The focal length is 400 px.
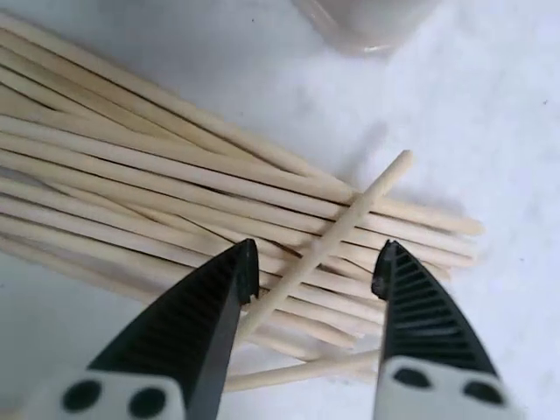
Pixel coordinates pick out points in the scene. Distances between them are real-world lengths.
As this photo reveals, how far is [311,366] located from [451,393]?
97 mm

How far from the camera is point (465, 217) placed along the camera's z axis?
0.157 m

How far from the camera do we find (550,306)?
0.535 ft

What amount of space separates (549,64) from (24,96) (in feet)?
0.649

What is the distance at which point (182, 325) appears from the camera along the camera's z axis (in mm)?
96

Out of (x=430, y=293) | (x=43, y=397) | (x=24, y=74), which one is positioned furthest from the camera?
(x=24, y=74)

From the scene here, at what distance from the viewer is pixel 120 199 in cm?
15.4

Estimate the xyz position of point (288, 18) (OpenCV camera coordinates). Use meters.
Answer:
(0.005, -0.069, 0.148)

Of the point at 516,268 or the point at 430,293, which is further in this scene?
the point at 516,268

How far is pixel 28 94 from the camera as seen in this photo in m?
0.150

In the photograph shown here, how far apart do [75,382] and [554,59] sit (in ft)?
0.598

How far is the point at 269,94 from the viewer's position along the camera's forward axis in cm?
15.2

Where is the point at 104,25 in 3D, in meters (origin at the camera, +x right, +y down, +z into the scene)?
(-0.065, -0.068, 0.153)

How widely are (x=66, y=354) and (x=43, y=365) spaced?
0.012 m

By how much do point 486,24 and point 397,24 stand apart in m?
0.033

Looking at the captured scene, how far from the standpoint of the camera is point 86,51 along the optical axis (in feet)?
0.492

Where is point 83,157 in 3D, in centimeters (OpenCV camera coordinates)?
(-7.2, -1.7, 15.0)

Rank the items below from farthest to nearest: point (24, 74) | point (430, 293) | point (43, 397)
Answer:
point (24, 74) → point (430, 293) → point (43, 397)

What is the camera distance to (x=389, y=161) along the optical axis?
6.08 inches

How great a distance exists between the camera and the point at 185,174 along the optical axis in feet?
0.492

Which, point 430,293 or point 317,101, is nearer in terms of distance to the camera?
point 430,293
